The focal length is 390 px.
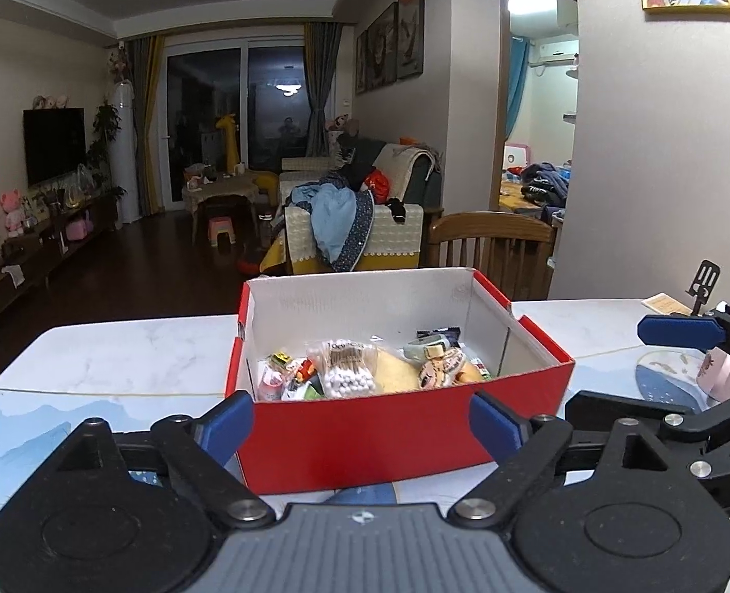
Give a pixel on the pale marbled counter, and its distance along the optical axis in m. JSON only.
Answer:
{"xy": [123, 351], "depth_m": 0.457}

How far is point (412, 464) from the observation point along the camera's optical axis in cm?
29.6

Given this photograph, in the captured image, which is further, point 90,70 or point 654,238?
point 90,70

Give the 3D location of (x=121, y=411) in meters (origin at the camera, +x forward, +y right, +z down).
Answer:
(0.356, -0.271, 0.127)

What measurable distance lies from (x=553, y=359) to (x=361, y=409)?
7.12 inches

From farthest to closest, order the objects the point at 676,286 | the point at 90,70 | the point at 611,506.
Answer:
the point at 90,70, the point at 676,286, the point at 611,506

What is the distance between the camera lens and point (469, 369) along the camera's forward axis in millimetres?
375

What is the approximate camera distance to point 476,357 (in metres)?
0.468

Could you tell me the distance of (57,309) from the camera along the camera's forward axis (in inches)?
78.02

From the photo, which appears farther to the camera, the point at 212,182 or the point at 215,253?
the point at 212,182

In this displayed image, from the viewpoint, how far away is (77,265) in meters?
2.669

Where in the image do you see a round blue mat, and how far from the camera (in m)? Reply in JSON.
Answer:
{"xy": [660, 377], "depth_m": 0.426}

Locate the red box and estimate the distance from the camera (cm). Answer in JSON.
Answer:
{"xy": [401, 439], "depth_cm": 27.6}

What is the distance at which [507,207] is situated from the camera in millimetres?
3162

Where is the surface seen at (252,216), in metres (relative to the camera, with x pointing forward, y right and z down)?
(3.222, -0.976, -0.699)

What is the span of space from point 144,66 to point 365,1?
2.651 metres

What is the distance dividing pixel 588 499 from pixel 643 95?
1061 millimetres

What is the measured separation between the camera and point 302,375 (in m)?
0.353

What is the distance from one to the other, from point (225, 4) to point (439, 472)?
182.34 inches

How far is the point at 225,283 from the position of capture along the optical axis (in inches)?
96.18

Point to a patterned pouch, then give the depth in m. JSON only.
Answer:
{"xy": [441, 367], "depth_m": 0.346}
